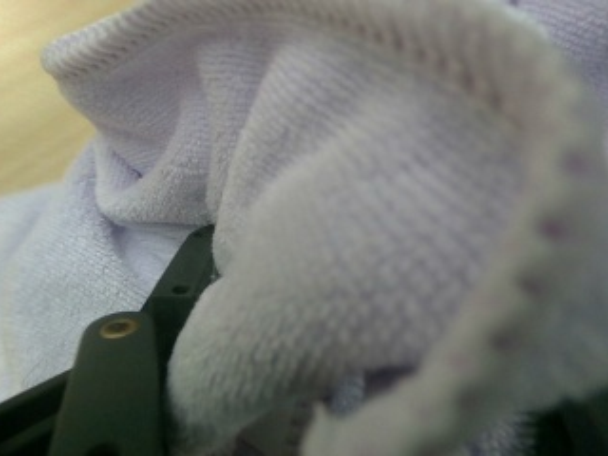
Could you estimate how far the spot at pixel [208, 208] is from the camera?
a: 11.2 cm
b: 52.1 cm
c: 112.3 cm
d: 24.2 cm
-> a
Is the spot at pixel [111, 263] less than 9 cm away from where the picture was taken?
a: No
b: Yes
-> a
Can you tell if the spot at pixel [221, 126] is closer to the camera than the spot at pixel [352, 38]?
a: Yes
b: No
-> b
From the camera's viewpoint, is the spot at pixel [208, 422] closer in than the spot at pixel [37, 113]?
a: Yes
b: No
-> a
